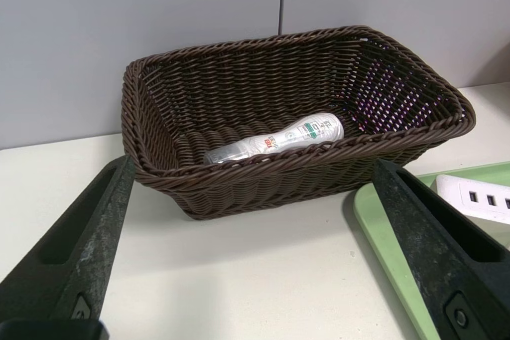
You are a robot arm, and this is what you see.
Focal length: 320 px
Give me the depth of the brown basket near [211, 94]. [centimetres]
39.1 centimetres.
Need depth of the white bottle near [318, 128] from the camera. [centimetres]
34.0 centimetres.
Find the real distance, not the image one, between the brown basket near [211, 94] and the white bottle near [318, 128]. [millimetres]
135 millimetres.
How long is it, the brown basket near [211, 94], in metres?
0.298 metres.
